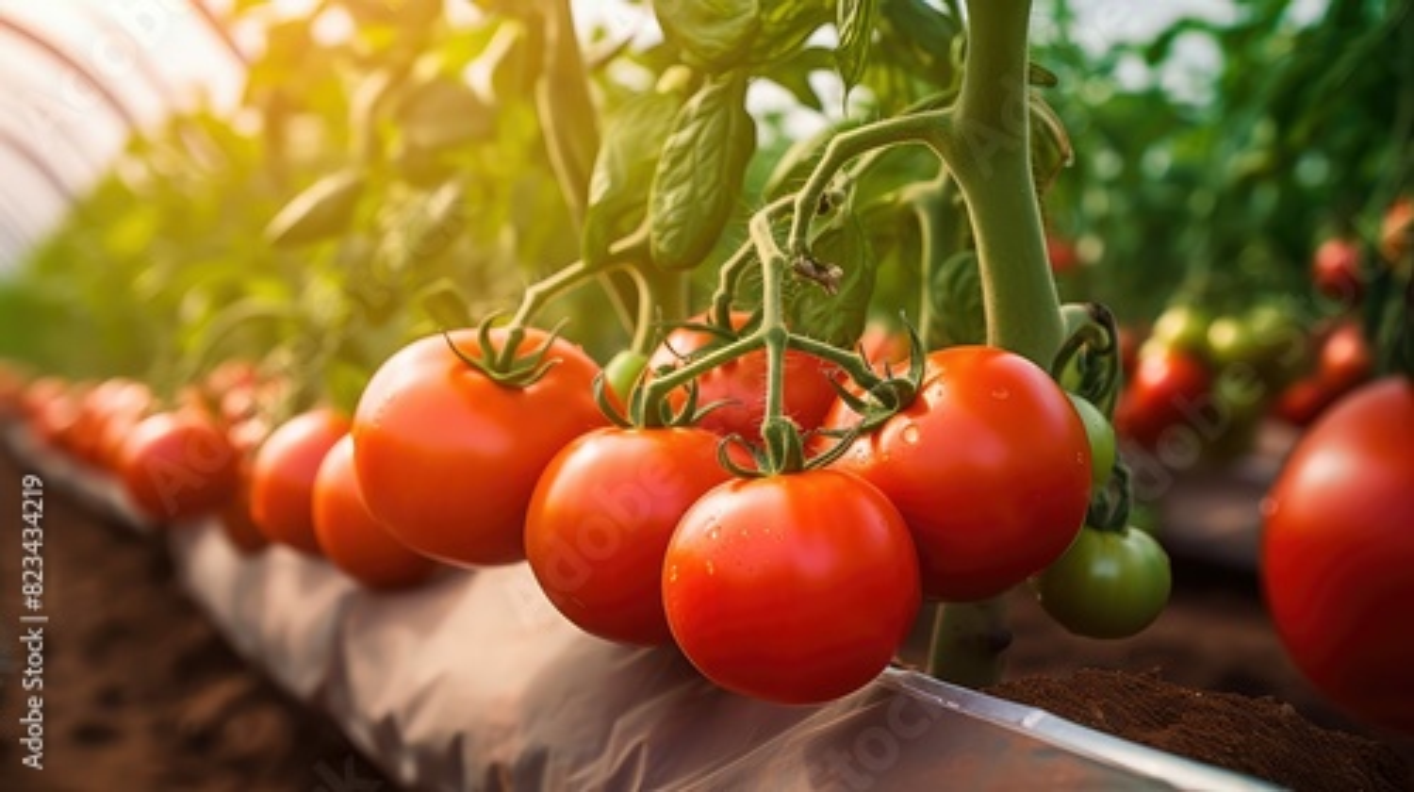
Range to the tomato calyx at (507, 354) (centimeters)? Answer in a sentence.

The tomato calyx at (507, 354) appears at a camera distance of 66.6 centimeters.

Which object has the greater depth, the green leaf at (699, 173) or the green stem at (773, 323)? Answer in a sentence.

Between the green leaf at (699, 173) and the green stem at (773, 323), the object deeper in the scene is the green leaf.

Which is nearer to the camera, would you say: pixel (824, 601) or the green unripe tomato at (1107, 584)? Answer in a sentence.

In the depth comparison of pixel (824, 601) and the green unripe tomato at (1107, 584), the closer one is pixel (824, 601).

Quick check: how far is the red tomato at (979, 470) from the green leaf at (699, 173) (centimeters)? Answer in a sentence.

Measured in 3D, the distance from the red tomato at (979, 470) to the green leaf at (699, 173) is 14.7 centimeters.

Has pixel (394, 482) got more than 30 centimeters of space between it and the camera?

Yes.

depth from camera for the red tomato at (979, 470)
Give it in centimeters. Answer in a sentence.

The red tomato at (979, 470) lies at roughly 55.9 centimeters from the camera.

